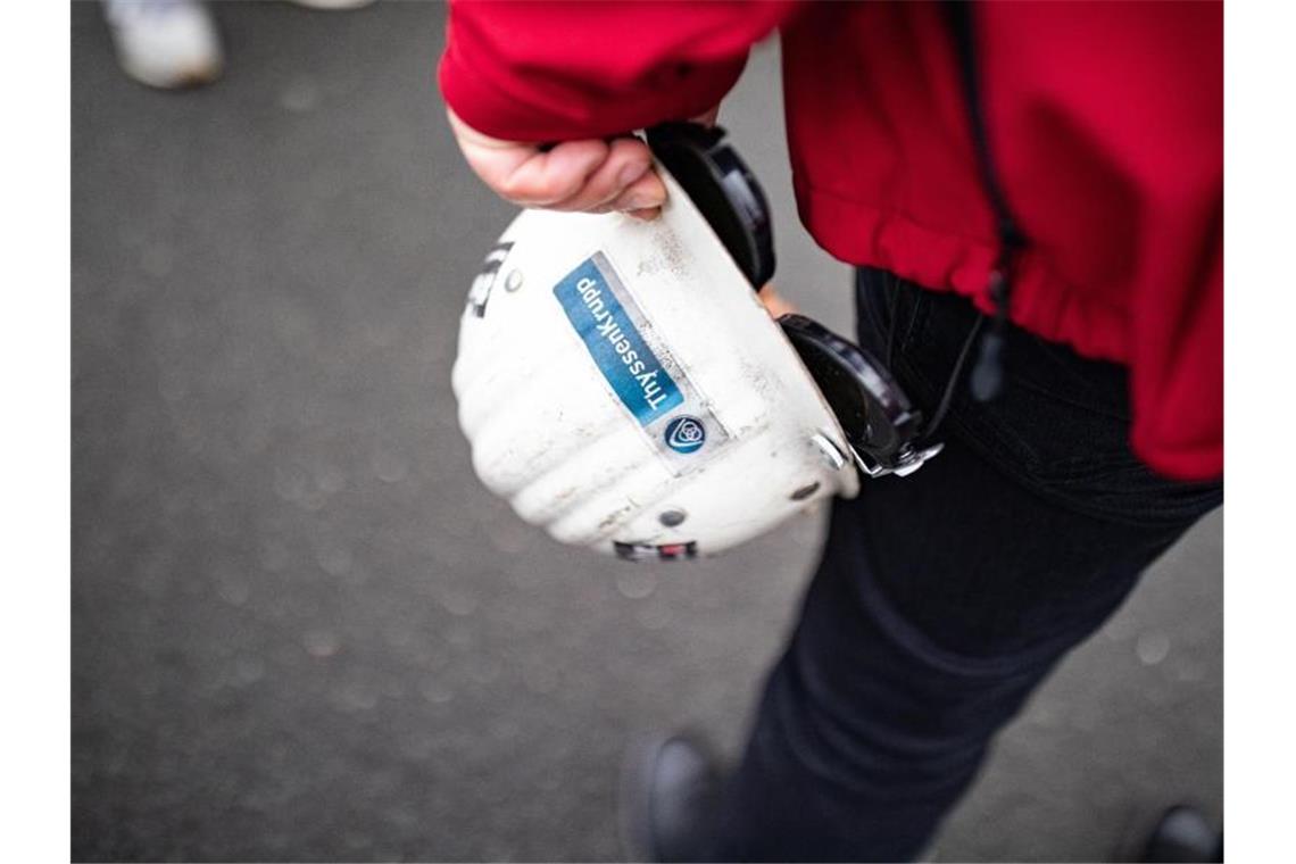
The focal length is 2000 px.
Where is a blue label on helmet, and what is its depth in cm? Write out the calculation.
Position in the image: (619, 343)
Edges: (574, 271), (683, 453)
Apparent span = √((683 - 574)² + (453 - 271)²) = 212 px
True span ≈ 11.5 cm
Distance from the camera = focal length · true span / apparent span = 2000 · 11.5 / 212 = 108.5 cm
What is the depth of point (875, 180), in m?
1.00
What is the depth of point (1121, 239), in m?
0.93
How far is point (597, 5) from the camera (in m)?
0.91
